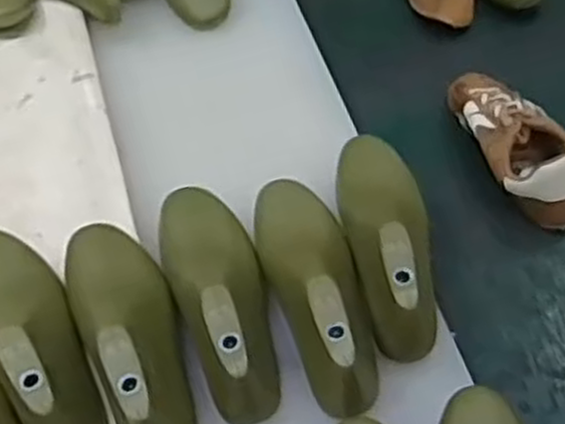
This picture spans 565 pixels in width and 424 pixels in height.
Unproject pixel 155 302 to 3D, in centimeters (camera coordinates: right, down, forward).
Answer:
(-9.8, 7.3, 64.9)

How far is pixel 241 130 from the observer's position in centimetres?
82.1

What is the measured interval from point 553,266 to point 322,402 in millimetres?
280

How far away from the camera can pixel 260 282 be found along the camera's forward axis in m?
0.673

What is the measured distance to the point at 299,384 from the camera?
630mm

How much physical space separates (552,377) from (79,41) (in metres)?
0.620

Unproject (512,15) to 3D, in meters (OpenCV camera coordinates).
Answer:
(0.301, -0.254, 1.010)

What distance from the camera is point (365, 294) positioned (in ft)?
2.141

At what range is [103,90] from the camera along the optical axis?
866 mm

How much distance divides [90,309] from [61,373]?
5.4 cm

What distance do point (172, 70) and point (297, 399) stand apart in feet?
1.357

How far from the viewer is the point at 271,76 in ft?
2.846

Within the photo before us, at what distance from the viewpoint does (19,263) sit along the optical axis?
70.6 centimetres

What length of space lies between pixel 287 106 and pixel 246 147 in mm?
69

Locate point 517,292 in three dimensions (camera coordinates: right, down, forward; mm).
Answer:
(219, 75, 712)

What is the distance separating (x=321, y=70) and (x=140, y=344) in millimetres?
398

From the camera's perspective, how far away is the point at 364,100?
3.133ft

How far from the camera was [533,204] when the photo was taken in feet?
2.466
